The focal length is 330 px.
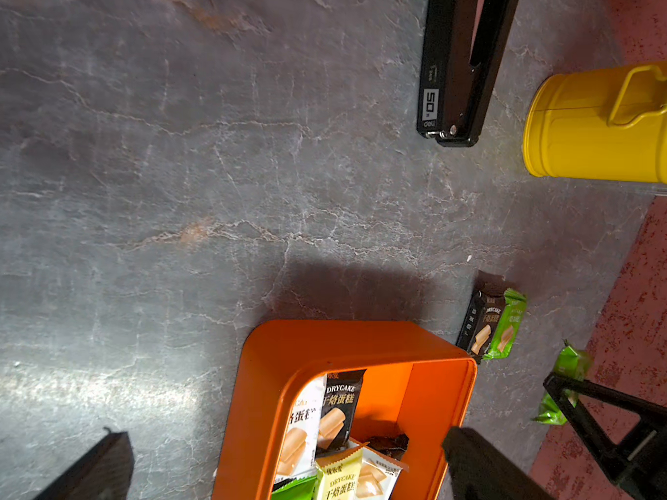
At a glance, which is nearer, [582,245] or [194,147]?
[194,147]

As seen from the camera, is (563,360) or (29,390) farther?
(563,360)

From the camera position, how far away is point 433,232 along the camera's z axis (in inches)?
11.95

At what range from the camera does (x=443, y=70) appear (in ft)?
0.77

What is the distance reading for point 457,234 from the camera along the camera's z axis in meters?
0.33

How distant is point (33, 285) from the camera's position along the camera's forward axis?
0.440 feet

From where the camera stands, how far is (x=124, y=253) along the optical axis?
0.508 ft

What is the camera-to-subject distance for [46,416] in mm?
148

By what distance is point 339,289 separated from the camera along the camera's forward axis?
0.25 meters

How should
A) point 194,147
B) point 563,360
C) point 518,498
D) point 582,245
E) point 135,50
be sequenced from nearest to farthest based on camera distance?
1. point 518,498
2. point 135,50
3. point 194,147
4. point 563,360
5. point 582,245

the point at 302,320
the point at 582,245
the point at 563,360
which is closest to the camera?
the point at 302,320

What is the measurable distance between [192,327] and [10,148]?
116mm

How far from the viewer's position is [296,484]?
0.764 ft

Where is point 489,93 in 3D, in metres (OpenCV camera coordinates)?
(0.106, -0.101, 0.249)

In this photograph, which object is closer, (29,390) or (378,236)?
(29,390)

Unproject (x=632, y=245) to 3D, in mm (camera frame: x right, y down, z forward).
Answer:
(537, -7, 685)

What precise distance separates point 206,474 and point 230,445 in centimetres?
3.1

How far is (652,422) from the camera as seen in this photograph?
284 mm

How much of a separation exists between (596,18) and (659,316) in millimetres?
502

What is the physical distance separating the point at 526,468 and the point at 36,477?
0.73 m

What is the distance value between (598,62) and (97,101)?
490mm

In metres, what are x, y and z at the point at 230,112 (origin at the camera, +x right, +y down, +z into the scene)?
(-0.056, -0.069, 0.173)

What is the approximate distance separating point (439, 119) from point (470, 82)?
32 mm
